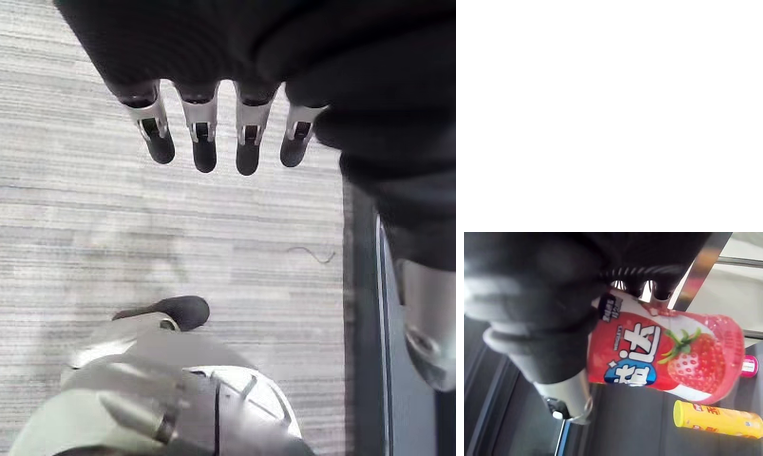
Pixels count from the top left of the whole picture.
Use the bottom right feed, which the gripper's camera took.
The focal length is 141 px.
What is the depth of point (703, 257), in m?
0.28
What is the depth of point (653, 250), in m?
0.06
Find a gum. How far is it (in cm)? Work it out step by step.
Position in the image: (664, 357)
Edge pixels: (657, 390), (673, 310)
Size in the image = √((673 - 657)² + (390 - 310)²) = 82 px
Actual size ≈ 5.3 cm
Distance from the camera = focal length × actual size / size in the image = 141 × 5.3 / 82 = 9.1 cm
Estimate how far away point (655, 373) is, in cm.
8.8
